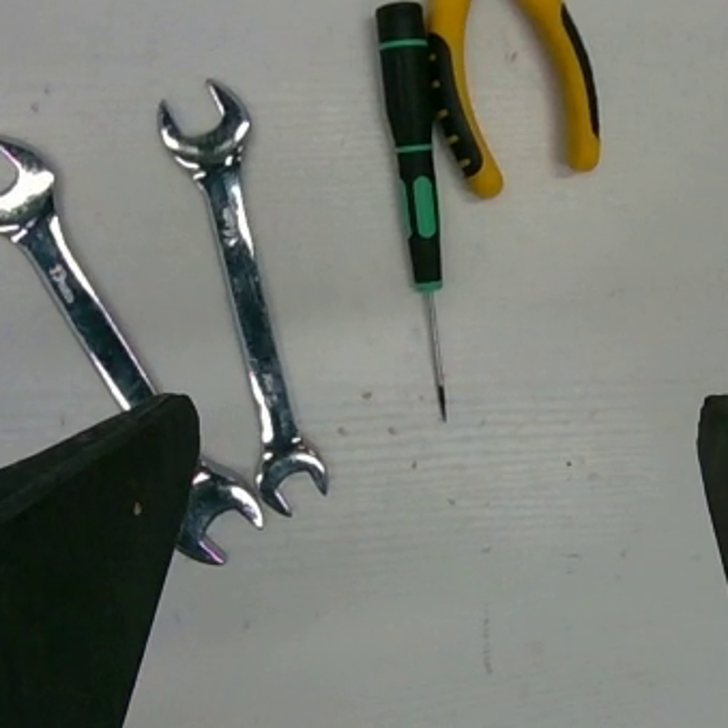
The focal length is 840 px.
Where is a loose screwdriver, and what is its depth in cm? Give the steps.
Pixel: (413, 159)
Opposite edges: (400, 2), (438, 406)
Apparent size = √((438 - 400)² + (406 - 2)²) = 406 px
Actual size ≈ 14.0 cm
Distance = focal length · actual size / apparent size = 840 · 14.0 / 406 = 29.0 cm
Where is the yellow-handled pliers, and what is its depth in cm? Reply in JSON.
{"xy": [546, 7], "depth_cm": 29.4}
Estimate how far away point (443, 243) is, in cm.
30.2
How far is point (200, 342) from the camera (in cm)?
28.5
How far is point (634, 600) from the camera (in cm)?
33.5
